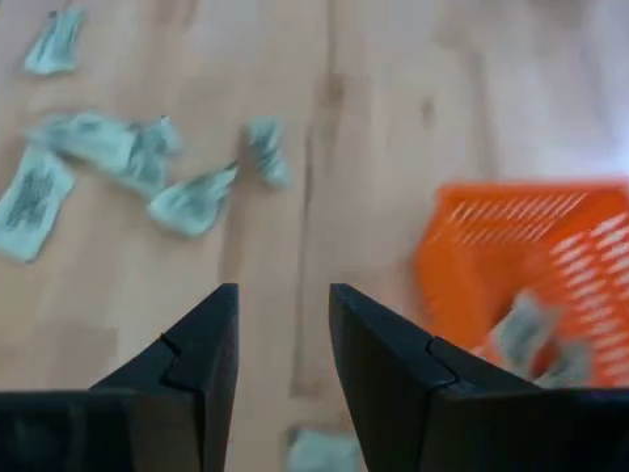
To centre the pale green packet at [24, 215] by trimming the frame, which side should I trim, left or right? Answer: Right
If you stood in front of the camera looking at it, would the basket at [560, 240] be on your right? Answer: No
